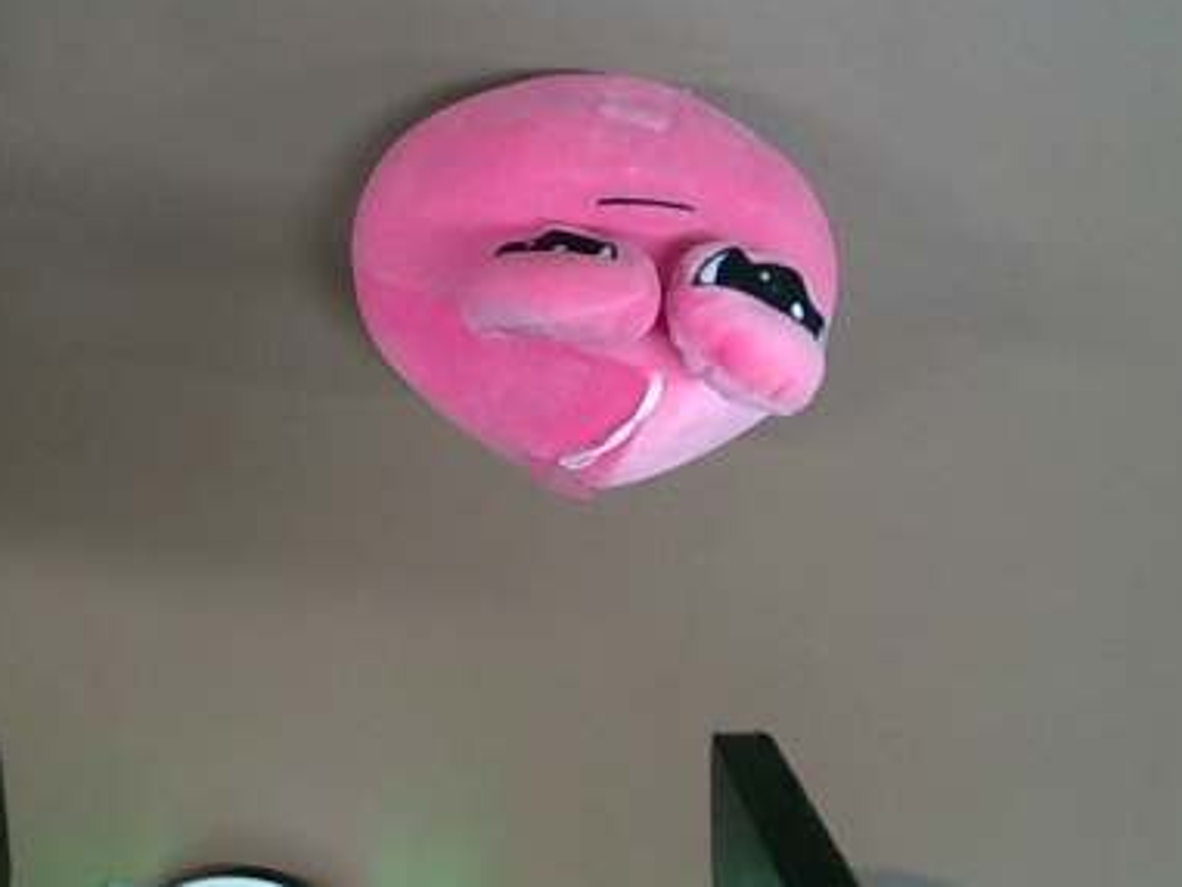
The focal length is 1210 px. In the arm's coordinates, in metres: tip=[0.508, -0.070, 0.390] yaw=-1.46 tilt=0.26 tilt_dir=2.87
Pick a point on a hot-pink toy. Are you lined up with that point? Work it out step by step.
Hot-pink toy: at (594, 262)
Spot straight below the gripper: (474, 217)
Gap right in the picture ≈ 0.039 m
Gap up in the picture ≈ 0.005 m (as if seen from straight overhead; perspective puts the point's pixel below the landing spot)
Picture right, in the arm's axes = (cos(yaw), sin(yaw)) = (cos(-1.46), sin(-1.46)) = (0.111, -0.994)
Picture up, in the arm's axes = (-sin(yaw), cos(yaw)) = (0.994, 0.111)
Move = gap right × picture right + gap up × picture up = 0.039 × (0.111, -0.994) + 0.005 × (0.994, 0.111) = (0.009, -0.038) m
New position = tip + move = (0.508, -0.070) + (0.009, -0.038) = (0.517, -0.108) m
Length of the move = √(0.009² + (-0.038)²) = 0.039 m
Lined up (within 0.02 m)? 0.039 ≥ 0.02, so no
